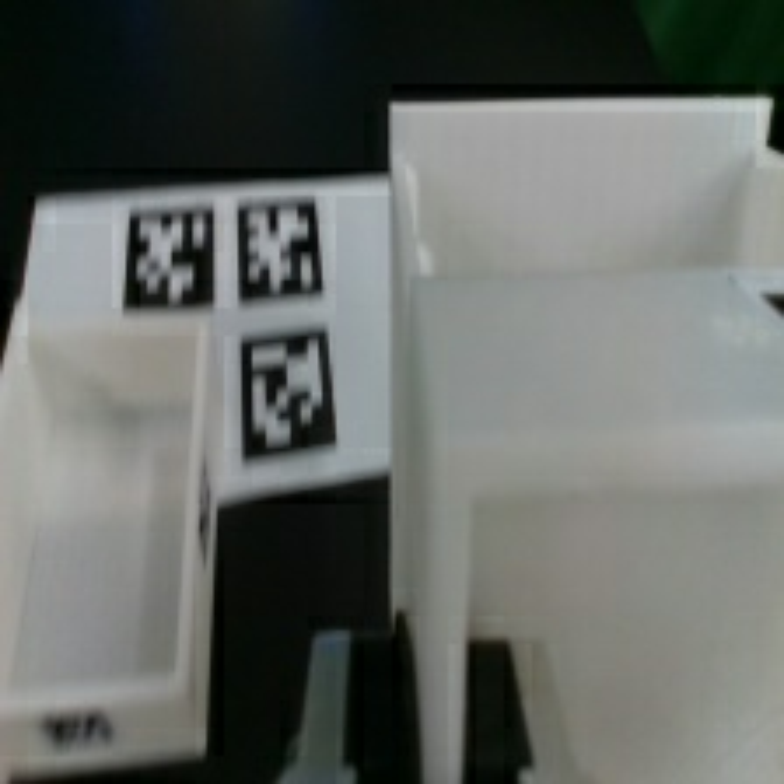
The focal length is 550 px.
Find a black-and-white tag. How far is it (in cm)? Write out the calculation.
Pixel: (288, 383)
Opposite edges: (242, 399), (329, 391)
Apparent size = sqrt((329 - 242)^2 + (399 - 391)^2) = 87 px
Actual size: about 4.7 cm
Distance = focal length * actual size / apparent size = 550 * 4.7 / 87 = 29.7 cm
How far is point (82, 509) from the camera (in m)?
0.271
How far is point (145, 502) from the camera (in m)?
0.275
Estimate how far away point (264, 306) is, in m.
0.325
